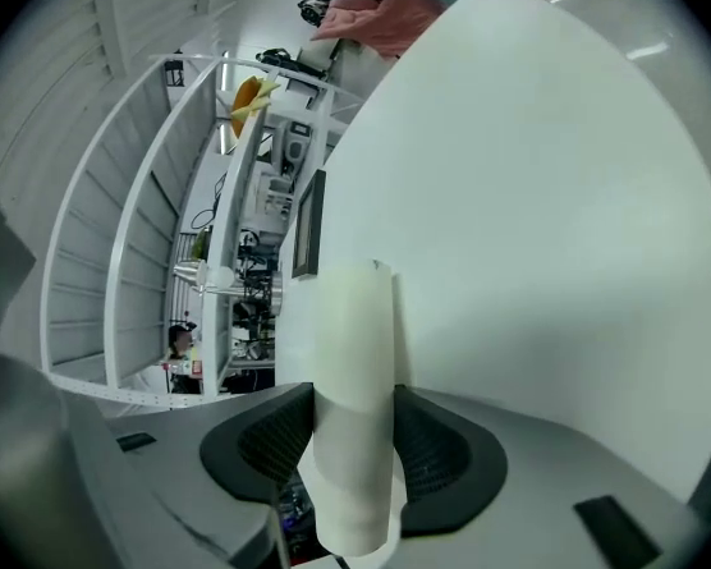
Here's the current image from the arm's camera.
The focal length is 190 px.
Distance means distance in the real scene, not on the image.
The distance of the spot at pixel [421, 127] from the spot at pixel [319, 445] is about 19.0 cm.
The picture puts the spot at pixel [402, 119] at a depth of 10.7 cm.
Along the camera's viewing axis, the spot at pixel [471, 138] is 6.5 cm out.
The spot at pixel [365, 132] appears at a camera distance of 15.3 cm.
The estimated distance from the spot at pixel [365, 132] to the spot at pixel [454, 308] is 17.4 cm.
